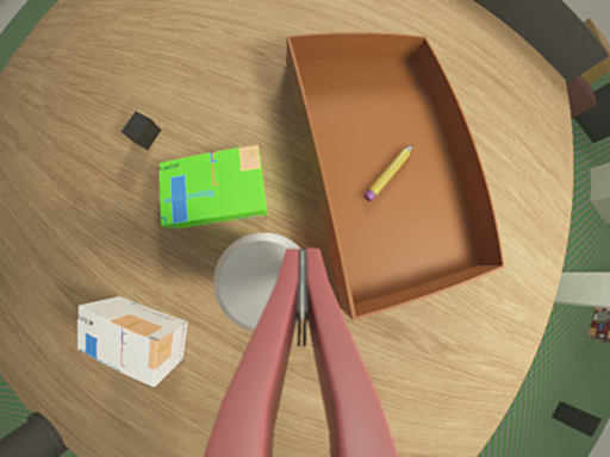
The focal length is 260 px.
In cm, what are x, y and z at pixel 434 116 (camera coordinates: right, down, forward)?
(16.6, -14.5, 29.1)

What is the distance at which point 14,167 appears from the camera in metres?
0.243

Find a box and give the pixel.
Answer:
[212, 188]

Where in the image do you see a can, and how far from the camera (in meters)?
[250, 276], 0.128 meters

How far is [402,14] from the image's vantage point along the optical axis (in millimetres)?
315

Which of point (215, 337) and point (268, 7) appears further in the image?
point (268, 7)

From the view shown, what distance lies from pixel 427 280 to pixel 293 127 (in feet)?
0.736

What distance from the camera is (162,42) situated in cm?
28.1

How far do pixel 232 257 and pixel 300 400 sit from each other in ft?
0.700

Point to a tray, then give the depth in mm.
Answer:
(360, 142), 278 mm

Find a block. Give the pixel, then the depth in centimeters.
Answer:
(141, 130), 23.6 centimeters

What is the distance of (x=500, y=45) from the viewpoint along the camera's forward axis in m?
0.332

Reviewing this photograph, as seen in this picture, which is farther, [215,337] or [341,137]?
[341,137]

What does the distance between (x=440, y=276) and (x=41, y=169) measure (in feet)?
1.868

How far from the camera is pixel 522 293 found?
27.9 cm

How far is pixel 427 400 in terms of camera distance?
25.6 centimetres

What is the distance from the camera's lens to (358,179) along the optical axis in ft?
0.897

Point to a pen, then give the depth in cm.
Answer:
[387,174], 26.6 cm

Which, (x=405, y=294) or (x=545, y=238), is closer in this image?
(x=405, y=294)

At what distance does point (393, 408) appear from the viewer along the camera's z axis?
252 mm

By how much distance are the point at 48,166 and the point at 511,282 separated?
683 millimetres

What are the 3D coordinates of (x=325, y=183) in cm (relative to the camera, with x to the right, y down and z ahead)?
(1.8, -3.8, 22.3)
